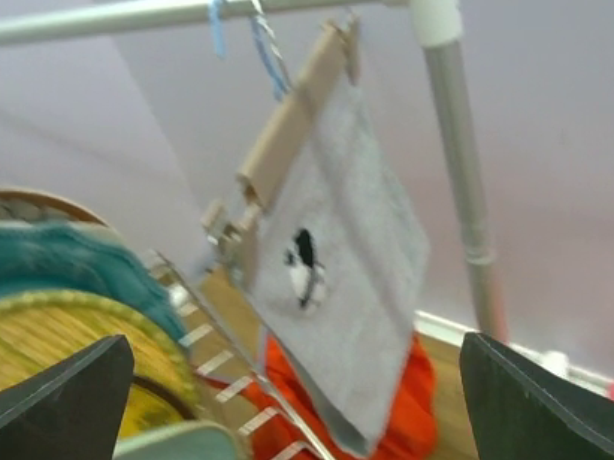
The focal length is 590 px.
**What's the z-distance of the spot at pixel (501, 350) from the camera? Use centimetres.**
Around 12.3 centimetres

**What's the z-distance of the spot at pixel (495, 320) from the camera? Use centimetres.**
Around 44.8 centimetres

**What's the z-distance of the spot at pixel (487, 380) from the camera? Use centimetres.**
Around 12.4 centimetres

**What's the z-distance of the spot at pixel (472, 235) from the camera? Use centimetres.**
Around 39.9 centimetres

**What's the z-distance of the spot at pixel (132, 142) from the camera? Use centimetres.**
Around 96.3 centimetres

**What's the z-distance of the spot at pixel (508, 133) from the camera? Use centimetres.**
Around 58.8 centimetres

